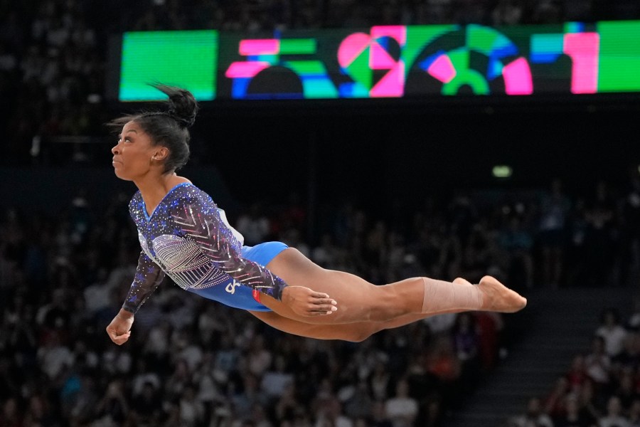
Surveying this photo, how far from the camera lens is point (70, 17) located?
100 ft

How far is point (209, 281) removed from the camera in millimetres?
9820

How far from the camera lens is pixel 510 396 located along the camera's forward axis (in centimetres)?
2167

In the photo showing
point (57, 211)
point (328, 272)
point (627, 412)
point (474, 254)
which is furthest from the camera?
point (57, 211)

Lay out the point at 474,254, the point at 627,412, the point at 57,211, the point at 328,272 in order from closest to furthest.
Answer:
the point at 328,272 → the point at 627,412 → the point at 474,254 → the point at 57,211

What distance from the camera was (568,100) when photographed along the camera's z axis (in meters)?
22.8

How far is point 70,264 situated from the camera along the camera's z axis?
25.0m

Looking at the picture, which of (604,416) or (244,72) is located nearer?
(604,416)

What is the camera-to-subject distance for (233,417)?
66.6ft

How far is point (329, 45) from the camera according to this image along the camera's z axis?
926 inches

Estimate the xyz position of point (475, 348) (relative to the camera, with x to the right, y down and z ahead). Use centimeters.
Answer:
(165, 143, 2114)

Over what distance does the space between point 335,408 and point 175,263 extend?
1011cm

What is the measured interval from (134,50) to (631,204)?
6303mm

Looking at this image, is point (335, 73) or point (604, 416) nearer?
point (604, 416)

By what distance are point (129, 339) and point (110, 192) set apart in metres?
6.82

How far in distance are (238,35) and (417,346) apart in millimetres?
5120

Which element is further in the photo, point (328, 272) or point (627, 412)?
point (627, 412)

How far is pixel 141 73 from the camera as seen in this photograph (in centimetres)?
2427

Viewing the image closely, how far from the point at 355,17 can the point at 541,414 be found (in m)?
6.77

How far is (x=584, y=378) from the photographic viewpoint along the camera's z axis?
1934cm

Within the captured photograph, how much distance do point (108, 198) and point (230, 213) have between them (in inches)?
71.7

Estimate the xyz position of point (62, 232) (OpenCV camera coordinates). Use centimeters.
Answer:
(-338, 25, 2609)

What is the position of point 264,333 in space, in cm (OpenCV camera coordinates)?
(-63, 135, 2244)
